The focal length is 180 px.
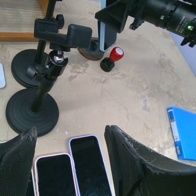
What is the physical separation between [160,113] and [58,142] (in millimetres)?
347

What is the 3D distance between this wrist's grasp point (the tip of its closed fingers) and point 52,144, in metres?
0.245

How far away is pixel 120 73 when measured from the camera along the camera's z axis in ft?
1.842

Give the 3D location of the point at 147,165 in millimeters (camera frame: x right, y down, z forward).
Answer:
(19, 27, 71)

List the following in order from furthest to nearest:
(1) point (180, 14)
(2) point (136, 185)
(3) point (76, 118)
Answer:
(3) point (76, 118) > (1) point (180, 14) > (2) point (136, 185)

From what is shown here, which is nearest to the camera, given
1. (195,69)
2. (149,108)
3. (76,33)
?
(76,33)

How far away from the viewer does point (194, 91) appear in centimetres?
71.3

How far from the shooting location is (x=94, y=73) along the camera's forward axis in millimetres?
511

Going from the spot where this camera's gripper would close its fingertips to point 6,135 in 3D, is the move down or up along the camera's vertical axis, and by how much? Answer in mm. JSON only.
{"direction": "down", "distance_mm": 47}

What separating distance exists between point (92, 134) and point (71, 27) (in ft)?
0.940

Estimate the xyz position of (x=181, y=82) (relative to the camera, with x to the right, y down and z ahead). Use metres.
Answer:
(0.322, -0.059, 0.702)

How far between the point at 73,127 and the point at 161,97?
339 millimetres

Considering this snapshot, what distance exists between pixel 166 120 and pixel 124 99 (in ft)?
0.525

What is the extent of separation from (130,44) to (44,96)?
457 millimetres

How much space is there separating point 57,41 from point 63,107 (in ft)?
0.767

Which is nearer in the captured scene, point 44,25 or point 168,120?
point 44,25

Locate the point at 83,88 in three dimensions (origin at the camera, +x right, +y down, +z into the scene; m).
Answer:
(-0.041, -0.024, 0.469)

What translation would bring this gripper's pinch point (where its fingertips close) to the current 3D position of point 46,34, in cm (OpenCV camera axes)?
(-4.5, -10.5, 6.6)

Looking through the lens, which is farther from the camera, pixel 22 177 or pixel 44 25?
pixel 44 25

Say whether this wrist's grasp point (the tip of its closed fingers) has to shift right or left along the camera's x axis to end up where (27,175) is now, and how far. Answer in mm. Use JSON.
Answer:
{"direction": "left", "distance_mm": 29}

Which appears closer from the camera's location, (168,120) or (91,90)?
(91,90)

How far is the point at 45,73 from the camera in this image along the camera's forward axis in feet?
0.760

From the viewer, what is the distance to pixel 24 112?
34.9cm

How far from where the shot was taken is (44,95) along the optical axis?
0.971 ft

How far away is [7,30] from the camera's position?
1.427 feet

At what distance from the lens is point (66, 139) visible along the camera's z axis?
0.387 metres

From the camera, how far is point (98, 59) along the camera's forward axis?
0.538 meters
